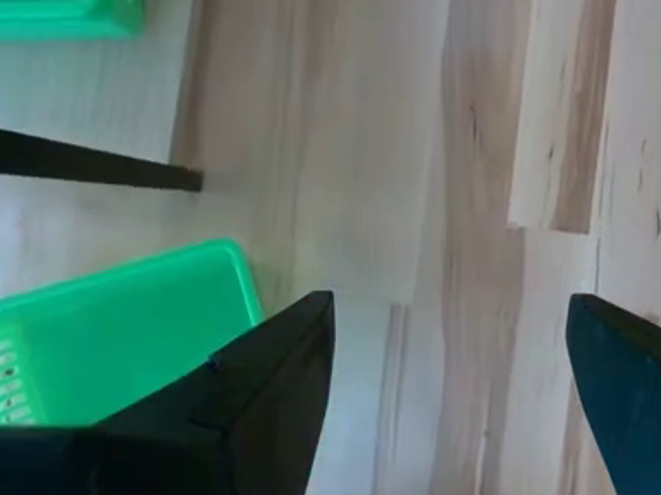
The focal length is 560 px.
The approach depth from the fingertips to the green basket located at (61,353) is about 14.8cm.
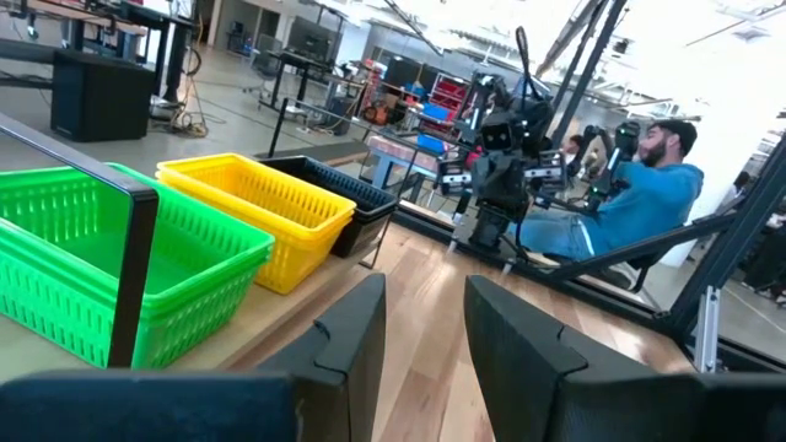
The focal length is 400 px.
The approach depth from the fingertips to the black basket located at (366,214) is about 33.5cm.
